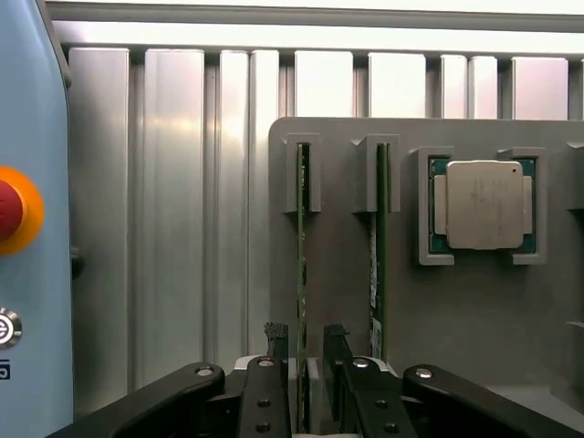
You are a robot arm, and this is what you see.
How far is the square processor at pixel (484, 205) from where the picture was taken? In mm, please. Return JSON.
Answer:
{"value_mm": 173}
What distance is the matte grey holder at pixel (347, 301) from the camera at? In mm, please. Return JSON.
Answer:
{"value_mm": 184}
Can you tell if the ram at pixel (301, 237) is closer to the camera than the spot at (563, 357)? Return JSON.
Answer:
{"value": true}
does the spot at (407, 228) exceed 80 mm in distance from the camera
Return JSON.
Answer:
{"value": true}
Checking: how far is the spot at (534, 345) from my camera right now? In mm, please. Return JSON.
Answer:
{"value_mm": 188}
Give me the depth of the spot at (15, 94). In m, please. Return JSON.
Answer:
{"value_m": 0.148}
